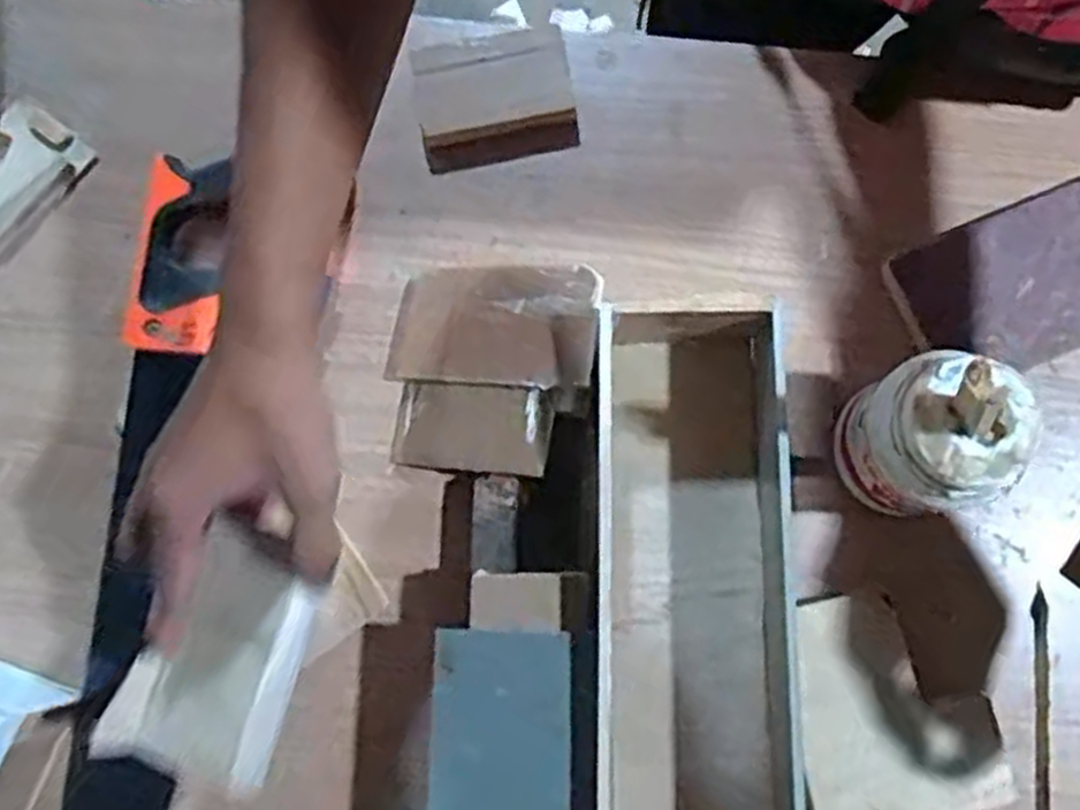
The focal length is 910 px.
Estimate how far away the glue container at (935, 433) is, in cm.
47.5
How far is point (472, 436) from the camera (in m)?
0.522
